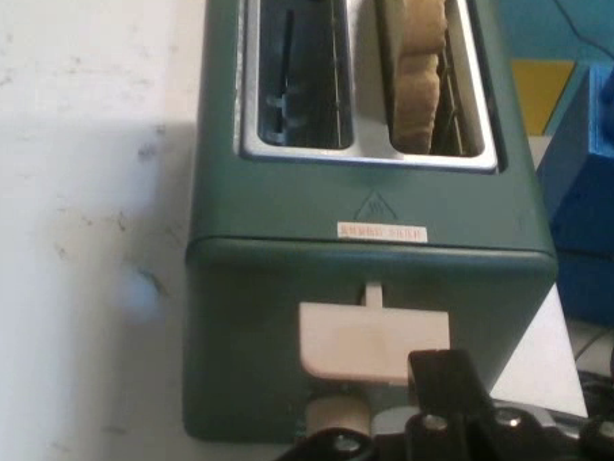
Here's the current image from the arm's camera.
The point at x=372, y=45 is it farther from camera than the cream lever seen at x=372, y=342?
A: Yes
B: No

A

What depth would a depth sensor at the camera report for the slice seen at x=415, y=41?
A: 282 millimeters
B: 169 millimeters

A

State how much farther from the camera the point at x=144, y=25 is than the point at x=256, y=244.
A: 292 millimeters
B: 137 millimeters

A

What is the distance between the camera and the point at x=293, y=297?
A: 135 millimeters
B: 567 millimeters
C: 276 millimeters
D: 66 millimeters

C

Of the point at x=99, y=83 and the point at x=435, y=312, which lies nearer to the camera?
A: the point at x=435, y=312
B: the point at x=99, y=83

A

Estimate, in the real 3D scene, the distance from the point at x=256, y=244 to the point at x=99, y=83.
A: 176 millimeters
B: 295 millimeters

B

